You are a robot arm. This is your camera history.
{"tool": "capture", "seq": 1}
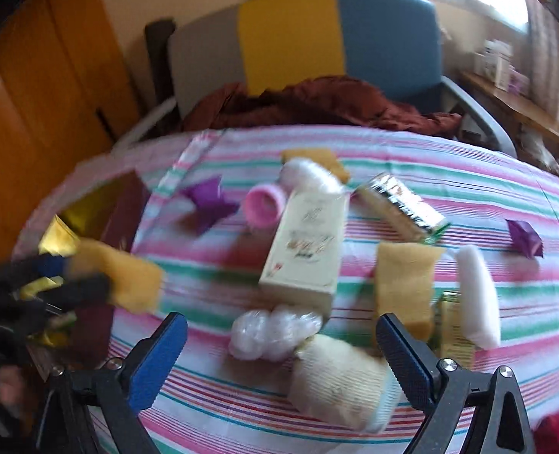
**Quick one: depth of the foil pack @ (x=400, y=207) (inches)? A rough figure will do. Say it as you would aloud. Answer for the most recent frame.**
nine inches

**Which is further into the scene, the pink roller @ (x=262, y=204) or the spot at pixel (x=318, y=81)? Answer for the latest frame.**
the spot at pixel (x=318, y=81)

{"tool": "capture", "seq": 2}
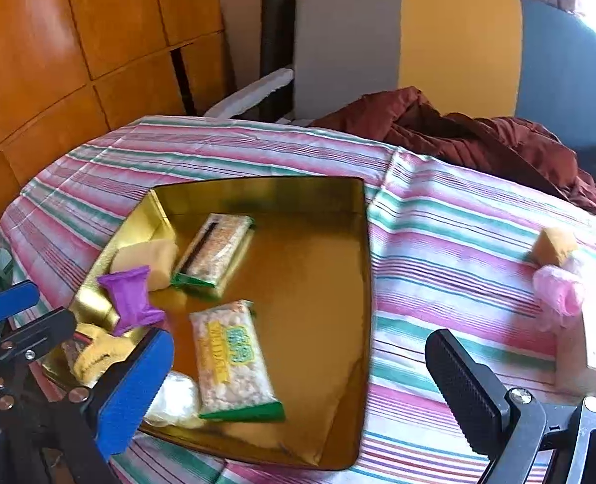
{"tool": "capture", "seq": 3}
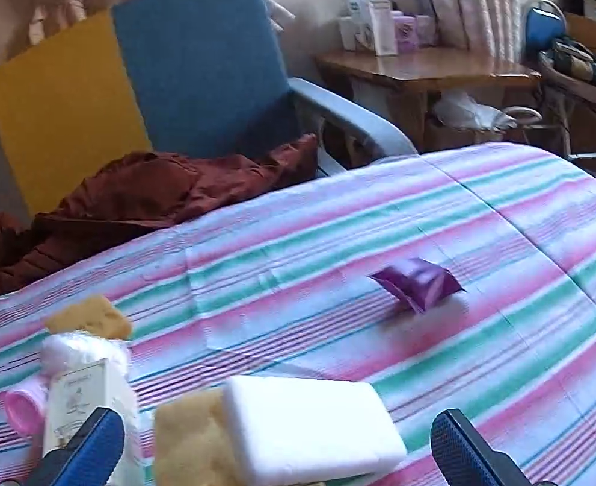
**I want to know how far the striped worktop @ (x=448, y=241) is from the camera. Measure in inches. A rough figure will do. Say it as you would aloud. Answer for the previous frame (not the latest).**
twelve inches

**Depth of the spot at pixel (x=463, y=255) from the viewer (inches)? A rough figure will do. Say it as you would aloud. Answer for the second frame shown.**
twelve inches

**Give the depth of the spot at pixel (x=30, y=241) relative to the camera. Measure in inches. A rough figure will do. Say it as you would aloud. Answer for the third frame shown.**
twenty inches

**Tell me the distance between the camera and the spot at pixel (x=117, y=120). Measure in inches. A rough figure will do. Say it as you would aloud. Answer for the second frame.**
thirty-five inches

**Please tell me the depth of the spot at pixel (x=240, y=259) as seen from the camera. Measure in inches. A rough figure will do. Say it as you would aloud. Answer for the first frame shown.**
nine inches

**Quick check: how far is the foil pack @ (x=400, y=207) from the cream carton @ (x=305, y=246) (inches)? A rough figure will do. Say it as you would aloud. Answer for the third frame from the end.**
five inches

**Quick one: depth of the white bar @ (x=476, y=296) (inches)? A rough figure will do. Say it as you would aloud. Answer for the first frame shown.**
four inches

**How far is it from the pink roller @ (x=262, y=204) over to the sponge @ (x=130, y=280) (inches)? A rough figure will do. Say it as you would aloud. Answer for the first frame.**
five inches

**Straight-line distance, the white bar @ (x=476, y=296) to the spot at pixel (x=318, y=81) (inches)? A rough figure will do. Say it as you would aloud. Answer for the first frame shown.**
twenty-one inches

